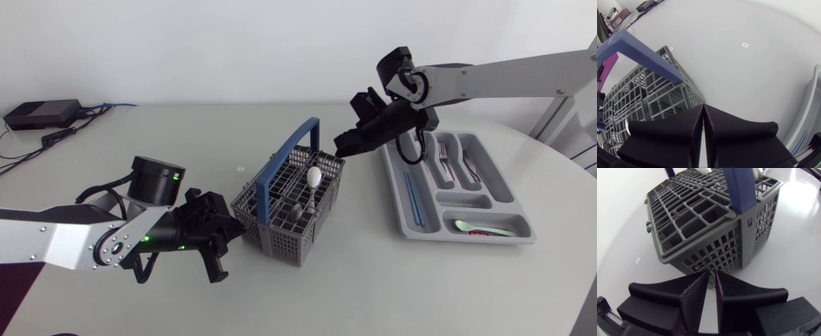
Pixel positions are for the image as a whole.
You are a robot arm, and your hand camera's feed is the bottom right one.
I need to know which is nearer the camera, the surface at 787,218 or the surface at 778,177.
surface at 787,218
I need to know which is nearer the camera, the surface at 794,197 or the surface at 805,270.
surface at 805,270
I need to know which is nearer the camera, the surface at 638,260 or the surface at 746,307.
surface at 746,307
